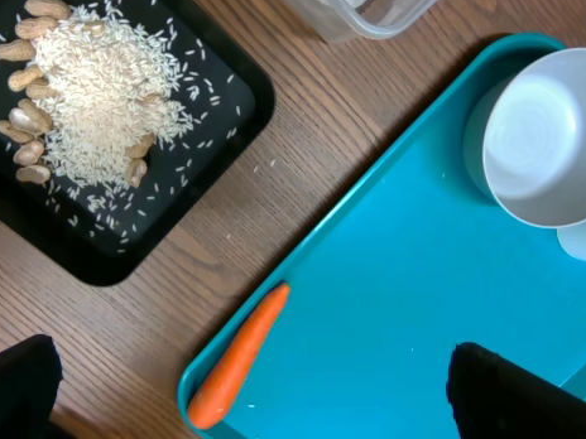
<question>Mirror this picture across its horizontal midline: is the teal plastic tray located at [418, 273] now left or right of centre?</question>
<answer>right</answer>
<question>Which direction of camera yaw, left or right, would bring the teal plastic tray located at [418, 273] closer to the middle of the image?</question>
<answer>right</answer>
